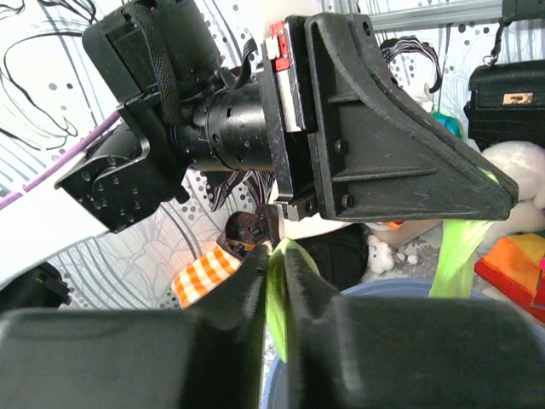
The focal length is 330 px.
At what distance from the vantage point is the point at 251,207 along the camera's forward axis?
895 mm

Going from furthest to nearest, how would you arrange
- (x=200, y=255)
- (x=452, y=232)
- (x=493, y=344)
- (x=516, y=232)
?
(x=200, y=255) > (x=516, y=232) > (x=452, y=232) > (x=493, y=344)

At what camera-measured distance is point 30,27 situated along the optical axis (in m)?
0.521

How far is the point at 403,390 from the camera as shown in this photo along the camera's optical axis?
31 mm

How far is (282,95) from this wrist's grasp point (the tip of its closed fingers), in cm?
7.9

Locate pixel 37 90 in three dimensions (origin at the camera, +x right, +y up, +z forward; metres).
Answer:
(-0.400, 0.201, 0.553)

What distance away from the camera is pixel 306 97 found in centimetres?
16.6

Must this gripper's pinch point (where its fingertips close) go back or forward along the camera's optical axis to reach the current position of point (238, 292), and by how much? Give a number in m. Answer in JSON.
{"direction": "back", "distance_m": 0.059}

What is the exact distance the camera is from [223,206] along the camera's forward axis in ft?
2.777

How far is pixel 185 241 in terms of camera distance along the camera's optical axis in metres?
0.820

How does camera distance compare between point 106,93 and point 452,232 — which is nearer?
point 452,232

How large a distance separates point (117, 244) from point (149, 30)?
24.80 inches

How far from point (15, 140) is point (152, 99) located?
50.7 cm

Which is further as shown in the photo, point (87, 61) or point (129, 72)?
point (87, 61)

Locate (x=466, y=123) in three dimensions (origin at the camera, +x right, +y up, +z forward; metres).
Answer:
(0.431, 0.191, 0.733)

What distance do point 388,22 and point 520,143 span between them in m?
0.387

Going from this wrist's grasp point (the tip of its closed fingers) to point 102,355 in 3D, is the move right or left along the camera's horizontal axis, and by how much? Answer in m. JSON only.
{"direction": "left", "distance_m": 0.016}

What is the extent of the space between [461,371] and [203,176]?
78.3cm

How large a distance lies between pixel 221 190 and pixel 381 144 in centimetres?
69.2

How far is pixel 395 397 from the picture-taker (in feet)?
0.104

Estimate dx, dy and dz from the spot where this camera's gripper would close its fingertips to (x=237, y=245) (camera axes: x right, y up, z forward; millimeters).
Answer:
(-90, -72, 670)

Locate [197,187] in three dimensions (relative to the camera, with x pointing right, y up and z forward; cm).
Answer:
(-18.2, 5.0, 78.6)

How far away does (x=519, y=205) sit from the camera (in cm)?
57.8

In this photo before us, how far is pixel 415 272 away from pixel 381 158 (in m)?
0.587

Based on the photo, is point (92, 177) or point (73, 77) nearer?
point (92, 177)

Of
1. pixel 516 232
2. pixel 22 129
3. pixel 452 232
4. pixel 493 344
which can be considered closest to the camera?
pixel 493 344

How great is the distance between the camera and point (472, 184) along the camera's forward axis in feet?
0.428
